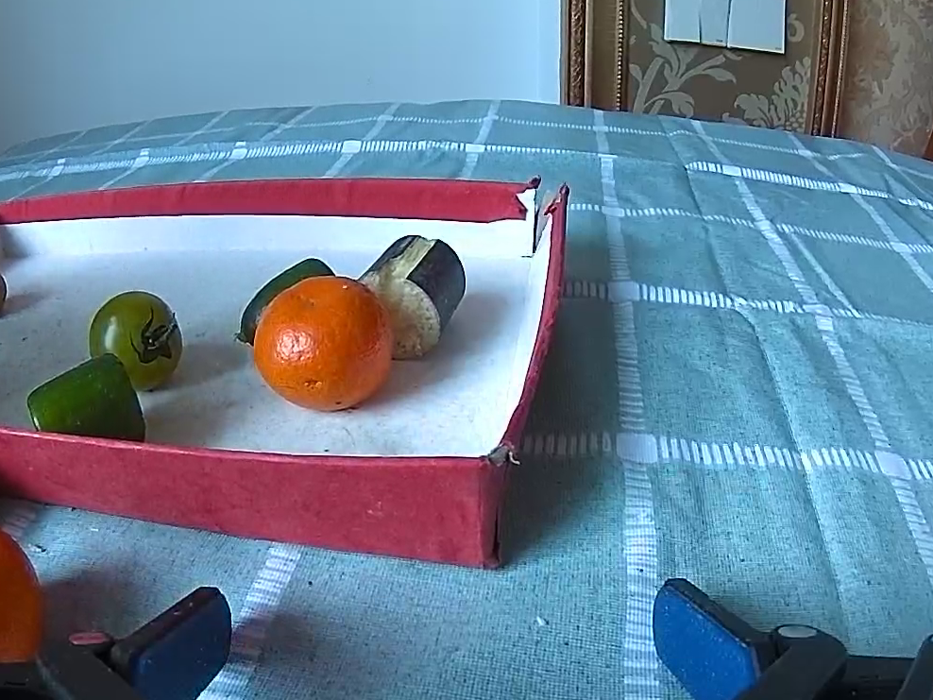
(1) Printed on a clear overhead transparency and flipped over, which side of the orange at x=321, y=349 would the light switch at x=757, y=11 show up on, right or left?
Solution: left
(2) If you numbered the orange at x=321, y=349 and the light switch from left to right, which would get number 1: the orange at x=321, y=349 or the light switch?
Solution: the orange
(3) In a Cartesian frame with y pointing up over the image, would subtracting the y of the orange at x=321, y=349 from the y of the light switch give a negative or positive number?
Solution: positive
